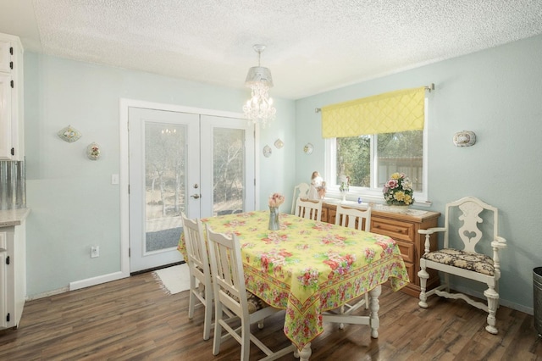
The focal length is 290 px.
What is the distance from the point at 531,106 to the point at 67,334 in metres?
4.44

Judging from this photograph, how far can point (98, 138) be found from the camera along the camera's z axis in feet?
10.6

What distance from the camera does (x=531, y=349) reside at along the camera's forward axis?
2.11 metres

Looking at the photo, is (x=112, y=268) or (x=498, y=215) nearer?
(x=498, y=215)

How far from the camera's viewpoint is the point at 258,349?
2.11m

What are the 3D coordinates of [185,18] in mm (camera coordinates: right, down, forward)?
(-668, -1260, 2227)

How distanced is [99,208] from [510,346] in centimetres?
403

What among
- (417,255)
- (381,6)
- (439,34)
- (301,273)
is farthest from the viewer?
(417,255)

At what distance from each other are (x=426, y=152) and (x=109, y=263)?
12.9ft

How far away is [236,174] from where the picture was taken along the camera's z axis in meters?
4.37

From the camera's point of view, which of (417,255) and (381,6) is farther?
(417,255)

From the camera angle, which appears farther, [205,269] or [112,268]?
[112,268]

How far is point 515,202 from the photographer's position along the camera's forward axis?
2.69 metres

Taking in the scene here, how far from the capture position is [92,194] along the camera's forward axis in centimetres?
322

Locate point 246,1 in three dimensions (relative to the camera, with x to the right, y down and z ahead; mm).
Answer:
(-173, -1242, 1987)

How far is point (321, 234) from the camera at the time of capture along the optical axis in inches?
92.7

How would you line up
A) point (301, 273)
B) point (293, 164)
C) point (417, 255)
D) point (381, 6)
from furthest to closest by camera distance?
point (293, 164), point (417, 255), point (381, 6), point (301, 273)

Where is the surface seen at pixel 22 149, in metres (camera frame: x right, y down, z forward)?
(-2.39, -0.30, 2.75)

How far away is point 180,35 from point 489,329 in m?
3.57

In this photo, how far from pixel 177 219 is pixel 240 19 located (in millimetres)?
2618

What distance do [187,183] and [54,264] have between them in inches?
65.7

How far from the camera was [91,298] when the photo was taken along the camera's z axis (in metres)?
2.93

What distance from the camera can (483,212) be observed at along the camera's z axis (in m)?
2.89
